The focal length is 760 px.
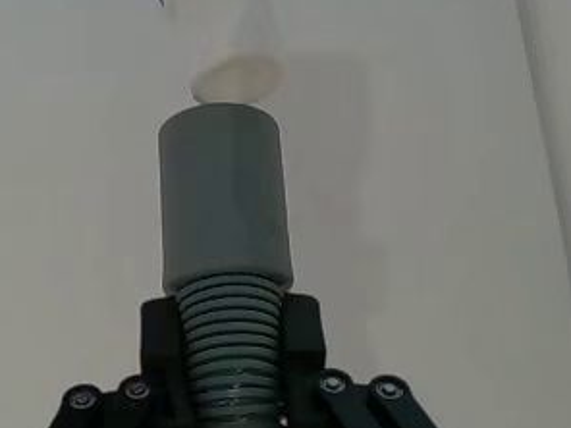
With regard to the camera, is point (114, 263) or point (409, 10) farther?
point (409, 10)

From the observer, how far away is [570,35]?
0.39 m

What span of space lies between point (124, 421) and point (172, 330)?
0.076ft

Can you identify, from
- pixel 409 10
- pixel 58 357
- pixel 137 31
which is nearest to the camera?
pixel 58 357

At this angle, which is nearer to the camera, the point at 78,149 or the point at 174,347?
the point at 174,347

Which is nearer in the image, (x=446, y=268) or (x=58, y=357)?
(x=58, y=357)

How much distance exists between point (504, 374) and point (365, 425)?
21.2 cm

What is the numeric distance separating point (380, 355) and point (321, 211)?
0.218 ft

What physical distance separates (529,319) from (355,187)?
0.10 metres

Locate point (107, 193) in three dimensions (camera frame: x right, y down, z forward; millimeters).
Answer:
(-70, -8, 290)

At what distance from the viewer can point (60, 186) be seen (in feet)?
0.93

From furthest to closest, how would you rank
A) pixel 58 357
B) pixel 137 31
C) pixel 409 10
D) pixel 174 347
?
pixel 409 10 > pixel 137 31 > pixel 58 357 > pixel 174 347

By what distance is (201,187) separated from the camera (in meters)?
0.17

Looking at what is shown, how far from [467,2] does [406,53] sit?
0.05 meters

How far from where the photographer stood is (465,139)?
0.37 meters

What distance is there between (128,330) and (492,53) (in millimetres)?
234

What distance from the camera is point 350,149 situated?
13.76 inches

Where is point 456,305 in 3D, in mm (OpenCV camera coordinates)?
(74, 40, 343)

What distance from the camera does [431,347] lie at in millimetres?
333

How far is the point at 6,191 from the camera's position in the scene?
275mm

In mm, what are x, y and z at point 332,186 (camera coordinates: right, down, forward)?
(20, -12, 341)

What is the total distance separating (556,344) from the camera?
0.35 m

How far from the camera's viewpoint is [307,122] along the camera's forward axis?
34.6 centimetres
